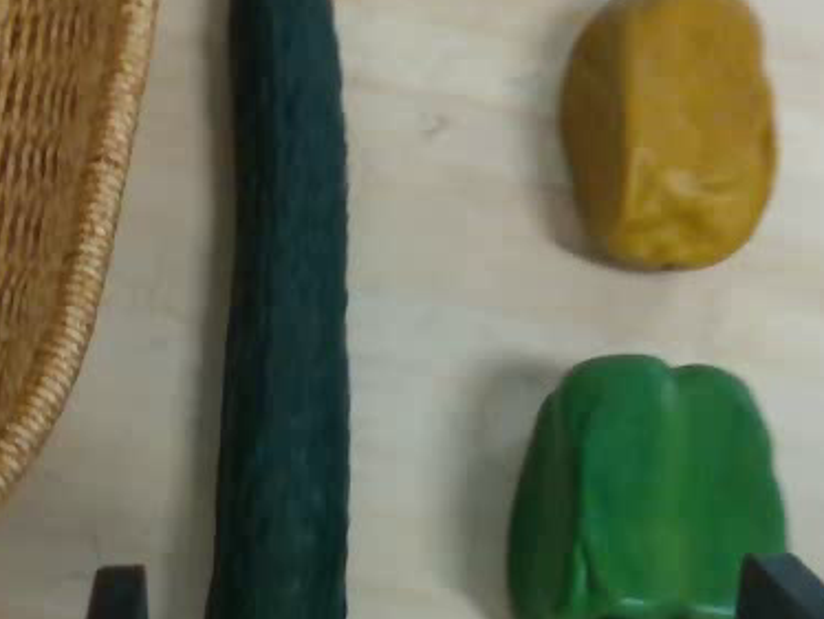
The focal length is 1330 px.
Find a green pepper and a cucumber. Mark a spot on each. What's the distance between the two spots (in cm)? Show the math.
Green pepper: pixel (648, 490), depth ≈ 35.6 cm
Cucumber: pixel (276, 606), depth ≈ 35.5 cm
Offset in the image plane ≈ 10.4 cm
Depth offset = 35.6 - 35.5 = 0.1 cm
Straight-line distance = √(offset in the image plane² + depth offset²) = √(10.4² + 0.1²) = 10.4 cm
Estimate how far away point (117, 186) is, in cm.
33.9
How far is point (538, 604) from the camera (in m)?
0.37
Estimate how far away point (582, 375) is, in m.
0.37
